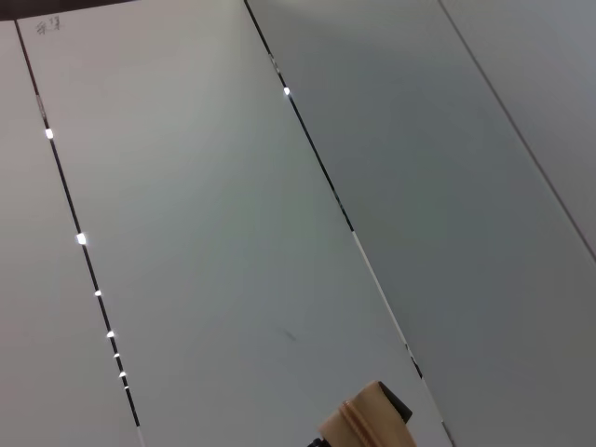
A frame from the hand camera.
- Find which of the spot at pixel (184, 120) and the spot at pixel (2, 321) lies farther from the camera.
- The spot at pixel (184, 120)
- Compute the depth of the spot at pixel (132, 186) in camera coordinates. Measure in centimetres.
- Approx. 90.1 cm
- Nearer to camera: the spot at pixel (502, 254), or the spot at pixel (99, 313)?
- The spot at pixel (502, 254)
- Of the two, the spot at pixel (520, 281) and the spot at pixel (226, 230), which one is farther back?
- The spot at pixel (226, 230)
